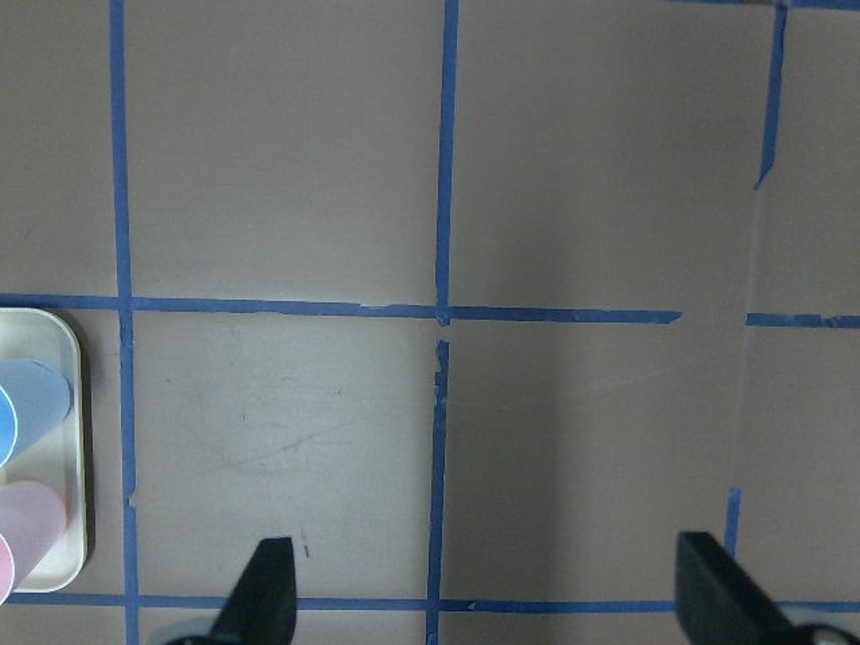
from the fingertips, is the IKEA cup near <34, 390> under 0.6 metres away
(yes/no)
Yes
